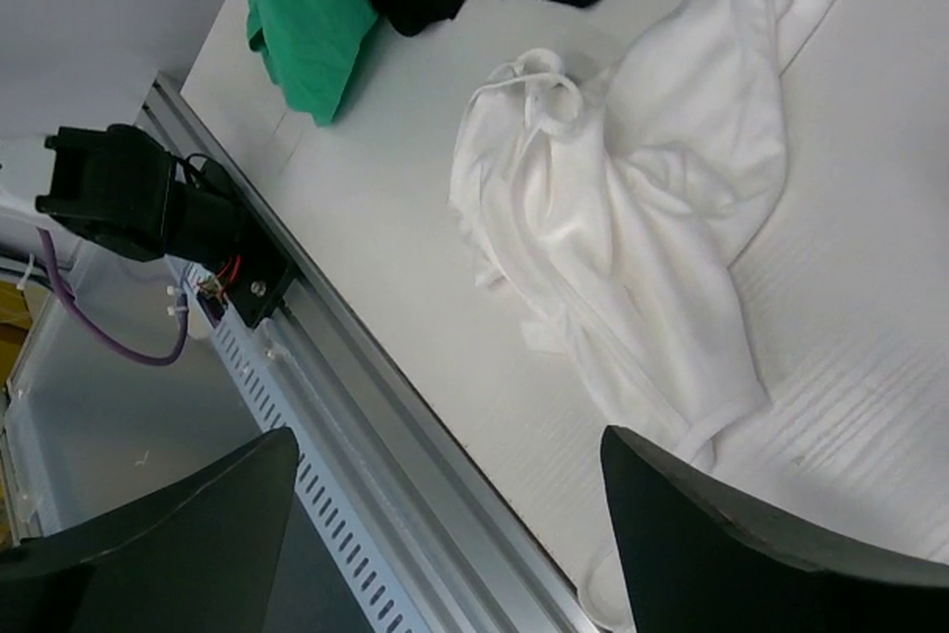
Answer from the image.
Q: How far do I shift left or right to line up with the black garment near (435, 10) (inches)?
A: 0.4 in to the left
Q: After a 12 in push forward along its pointing axis, is the end effector still shy of the black garment near (435, 10)? Reply YES or NO.
A: YES
